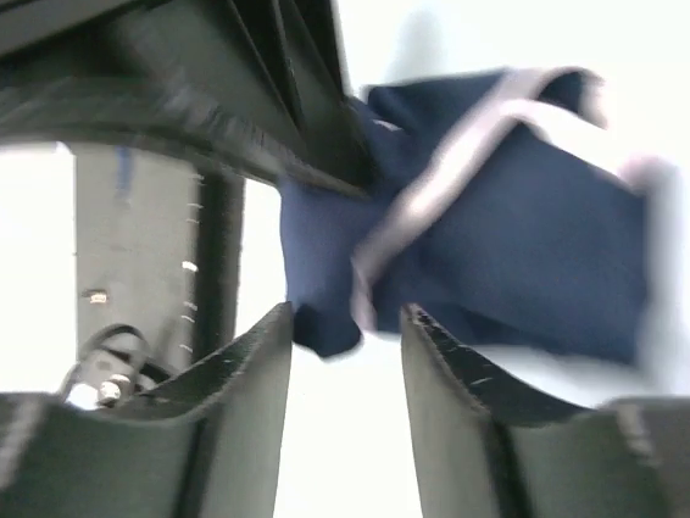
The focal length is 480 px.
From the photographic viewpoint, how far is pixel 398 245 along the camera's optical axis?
0.16 metres

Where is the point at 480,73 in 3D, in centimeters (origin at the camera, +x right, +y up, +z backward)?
(4.3, 5.9, -15.0)

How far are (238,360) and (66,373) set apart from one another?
29.7 cm

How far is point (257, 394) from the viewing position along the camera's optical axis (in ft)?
0.29

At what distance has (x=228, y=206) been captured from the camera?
24.6 centimetres

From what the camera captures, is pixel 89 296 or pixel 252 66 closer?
pixel 252 66

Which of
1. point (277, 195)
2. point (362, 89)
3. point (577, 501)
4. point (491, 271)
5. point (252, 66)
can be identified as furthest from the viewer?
point (277, 195)

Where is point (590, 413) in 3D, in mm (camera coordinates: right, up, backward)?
(20, -12, -37)

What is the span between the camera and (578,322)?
0.13 metres

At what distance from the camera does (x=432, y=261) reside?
0.16 m

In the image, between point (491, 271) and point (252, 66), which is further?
point (491, 271)

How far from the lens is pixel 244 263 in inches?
9.50

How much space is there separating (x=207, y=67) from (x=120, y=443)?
9.0 cm

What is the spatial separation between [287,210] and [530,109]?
8.1 cm

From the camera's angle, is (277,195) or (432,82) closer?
(432,82)

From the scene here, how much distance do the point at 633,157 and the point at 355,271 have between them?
0.282ft

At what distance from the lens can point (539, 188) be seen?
0.14 metres

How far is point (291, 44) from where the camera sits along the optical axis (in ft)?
0.42

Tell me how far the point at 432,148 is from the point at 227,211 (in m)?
0.13

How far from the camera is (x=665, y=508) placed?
0.03m

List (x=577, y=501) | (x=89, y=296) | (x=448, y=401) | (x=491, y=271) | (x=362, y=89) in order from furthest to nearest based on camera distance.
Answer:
1. (x=89, y=296)
2. (x=362, y=89)
3. (x=491, y=271)
4. (x=448, y=401)
5. (x=577, y=501)

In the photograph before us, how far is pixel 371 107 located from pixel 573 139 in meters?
0.07

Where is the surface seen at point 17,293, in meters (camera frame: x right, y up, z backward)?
(-0.257, -0.027, -0.372)
